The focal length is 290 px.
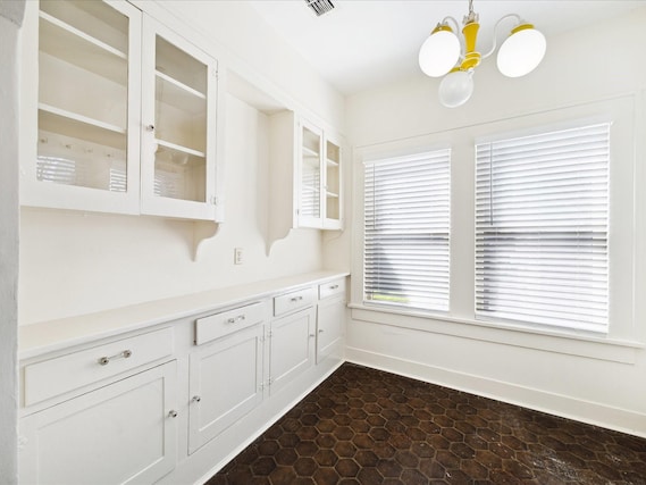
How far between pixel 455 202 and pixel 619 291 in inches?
50.4

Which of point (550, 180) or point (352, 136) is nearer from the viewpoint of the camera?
point (550, 180)

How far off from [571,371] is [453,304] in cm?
93

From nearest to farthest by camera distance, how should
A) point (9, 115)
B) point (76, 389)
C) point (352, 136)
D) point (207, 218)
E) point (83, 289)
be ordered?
point (9, 115)
point (76, 389)
point (83, 289)
point (207, 218)
point (352, 136)

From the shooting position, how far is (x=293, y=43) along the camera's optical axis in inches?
96.6

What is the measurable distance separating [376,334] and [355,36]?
274 cm

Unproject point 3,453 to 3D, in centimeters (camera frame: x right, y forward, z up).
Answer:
(-43, 39, -28)

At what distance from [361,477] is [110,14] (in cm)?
268

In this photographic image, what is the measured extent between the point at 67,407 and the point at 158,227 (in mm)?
952

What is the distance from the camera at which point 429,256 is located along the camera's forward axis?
111 inches

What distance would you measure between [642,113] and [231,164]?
2.93 metres

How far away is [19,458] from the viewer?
3.36 ft

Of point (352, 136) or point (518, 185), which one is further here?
point (352, 136)

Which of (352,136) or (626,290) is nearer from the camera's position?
(626,290)

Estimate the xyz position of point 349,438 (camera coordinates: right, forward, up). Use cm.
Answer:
(17, 198, -133)

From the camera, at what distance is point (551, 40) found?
233 cm

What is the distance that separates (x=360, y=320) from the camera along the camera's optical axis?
317cm

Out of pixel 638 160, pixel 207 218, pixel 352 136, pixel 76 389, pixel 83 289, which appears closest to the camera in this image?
pixel 76 389

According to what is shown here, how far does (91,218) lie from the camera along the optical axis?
143 cm

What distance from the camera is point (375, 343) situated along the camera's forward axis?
10.1 feet

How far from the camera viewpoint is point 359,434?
2028 millimetres

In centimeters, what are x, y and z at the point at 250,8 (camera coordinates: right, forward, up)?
(-51, 205, 165)

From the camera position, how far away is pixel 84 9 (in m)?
1.25
